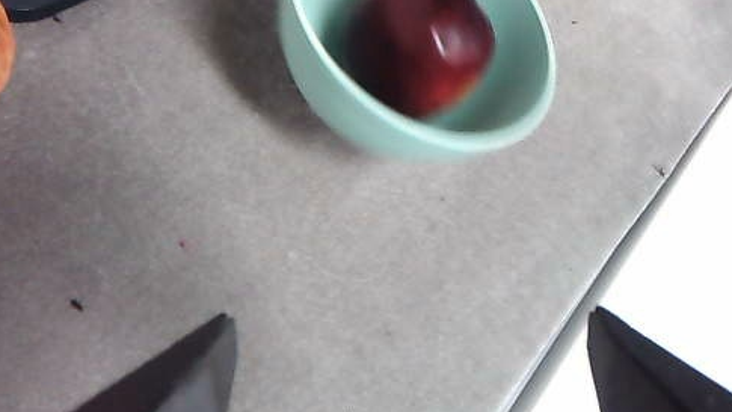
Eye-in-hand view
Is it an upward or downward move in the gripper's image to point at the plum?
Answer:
up
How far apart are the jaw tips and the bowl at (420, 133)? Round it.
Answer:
15 cm
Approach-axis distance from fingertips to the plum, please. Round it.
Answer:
18 cm
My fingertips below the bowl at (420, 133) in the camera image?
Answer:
yes
